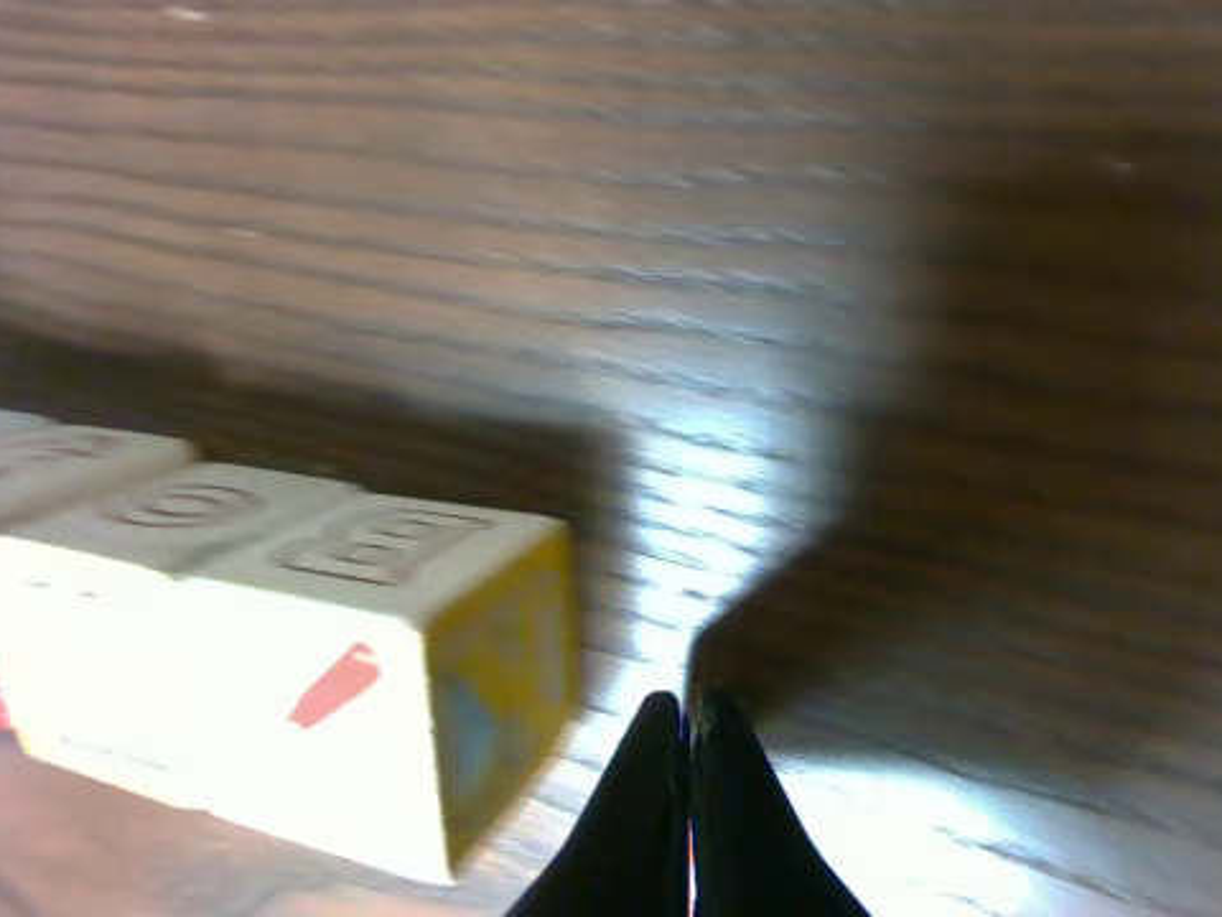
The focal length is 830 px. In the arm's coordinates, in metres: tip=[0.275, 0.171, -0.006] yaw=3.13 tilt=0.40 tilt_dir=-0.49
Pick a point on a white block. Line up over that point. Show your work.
White block: pixel (85, 620)
Spot straight below the gripper: (693, 727)
Error right in the image: about -0.062 m
Error up in the image: about 0.016 m
Image right, in the arm's axes = (cos(yaw), sin(yaw)) = (cos(3.13), sin(3.13)) = (-1.000, 0.012)
Image up, in the arm's axes = (-sin(yaw), cos(yaw)) = (-0.012, -1.000)
Move = error right * image right + error up * image up = -0.062 * (-1.000, 0.012) + 0.016 * (-0.012, -1.000) = (0.062, -0.017) m
New position = tip + move = (0.275, 0.171) + (0.062, -0.017) = (0.337, 0.154) m
Distance to move = sqrt(0.062^2 + (-0.017)^2) = 0.064 m
Lined up before moving (within 0.02 m)? 0.064 >= 0.02, so no
